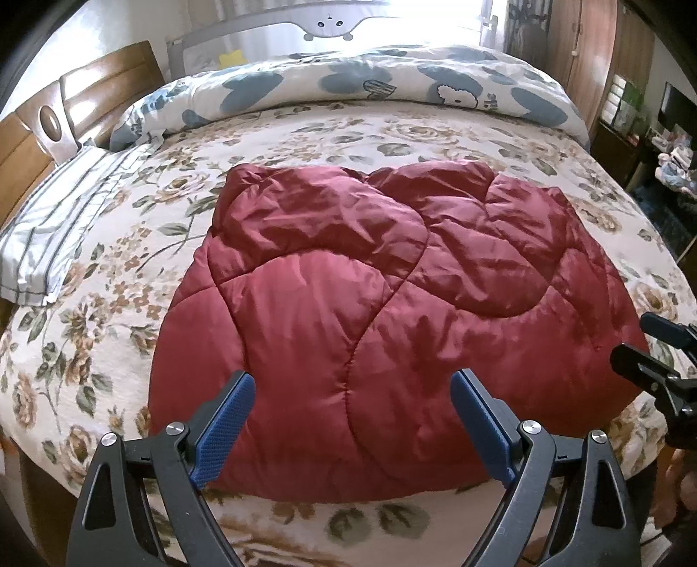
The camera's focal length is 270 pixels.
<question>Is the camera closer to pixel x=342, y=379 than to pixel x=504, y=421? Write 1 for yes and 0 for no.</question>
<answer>0</answer>
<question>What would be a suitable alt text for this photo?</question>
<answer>A dark red quilted padded item lies spread out on a bed with a floral cover, seen from above a gripper with blue pads.</answer>
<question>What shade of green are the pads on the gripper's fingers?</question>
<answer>They aren't green; they're blue.</answer>
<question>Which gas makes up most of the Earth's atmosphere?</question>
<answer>Nitrogen</answer>
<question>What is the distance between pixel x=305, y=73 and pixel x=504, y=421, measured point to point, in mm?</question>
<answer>approx. 1092 millimetres</answer>
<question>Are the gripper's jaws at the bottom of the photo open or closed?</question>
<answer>Open</answer>
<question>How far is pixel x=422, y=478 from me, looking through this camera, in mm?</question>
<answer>approx. 158 millimetres</answer>
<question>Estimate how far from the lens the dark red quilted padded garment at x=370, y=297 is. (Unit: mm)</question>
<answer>approx. 207 millimetres</answer>
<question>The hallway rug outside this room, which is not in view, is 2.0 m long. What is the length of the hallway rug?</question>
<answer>2.0 m</answer>
